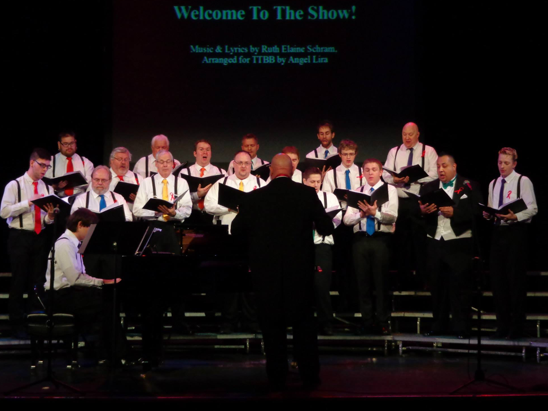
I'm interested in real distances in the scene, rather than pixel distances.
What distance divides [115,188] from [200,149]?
3.55 ft

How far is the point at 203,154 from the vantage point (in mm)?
7162

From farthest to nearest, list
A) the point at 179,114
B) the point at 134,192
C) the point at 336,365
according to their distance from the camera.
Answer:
the point at 179,114 > the point at 134,192 > the point at 336,365

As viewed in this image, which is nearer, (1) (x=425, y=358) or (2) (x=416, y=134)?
(1) (x=425, y=358)

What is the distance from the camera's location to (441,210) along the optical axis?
6288 mm

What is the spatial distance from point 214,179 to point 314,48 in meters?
2.40

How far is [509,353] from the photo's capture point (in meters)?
5.91

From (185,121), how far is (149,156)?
2.23 ft

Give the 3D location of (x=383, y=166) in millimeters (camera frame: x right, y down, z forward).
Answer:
(1164, -417, 7320)

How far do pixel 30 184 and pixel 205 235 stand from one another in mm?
2497

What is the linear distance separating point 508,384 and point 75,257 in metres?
3.39

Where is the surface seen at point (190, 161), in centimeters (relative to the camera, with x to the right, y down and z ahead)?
(-97, -51, 796)

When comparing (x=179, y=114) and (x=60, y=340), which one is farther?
(x=179, y=114)

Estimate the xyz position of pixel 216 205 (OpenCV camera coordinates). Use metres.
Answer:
(-0.55, 0.00, 6.55)

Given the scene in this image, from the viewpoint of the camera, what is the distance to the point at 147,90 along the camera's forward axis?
7.95 metres

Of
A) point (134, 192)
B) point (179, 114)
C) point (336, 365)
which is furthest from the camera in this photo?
point (179, 114)

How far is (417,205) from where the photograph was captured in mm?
7014

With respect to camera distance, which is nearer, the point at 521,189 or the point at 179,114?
the point at 521,189

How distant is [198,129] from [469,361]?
3984 millimetres

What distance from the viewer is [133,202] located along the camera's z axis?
684 cm

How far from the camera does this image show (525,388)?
4.56m

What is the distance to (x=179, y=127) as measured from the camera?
798 cm

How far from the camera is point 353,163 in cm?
744
